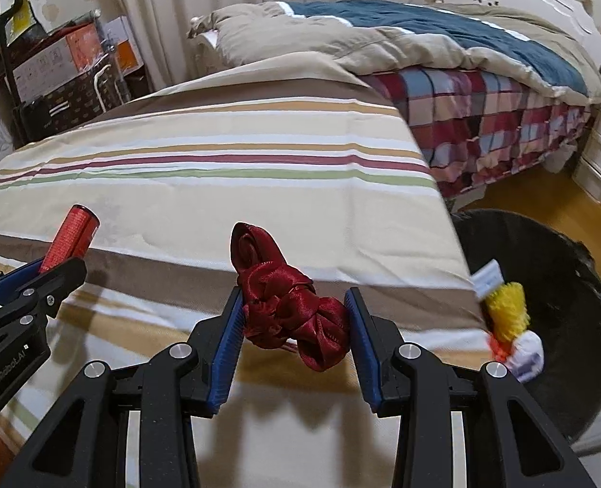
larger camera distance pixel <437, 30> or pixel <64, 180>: pixel <437, 30>
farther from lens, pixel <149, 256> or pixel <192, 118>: pixel <192, 118>
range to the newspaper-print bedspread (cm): not in view
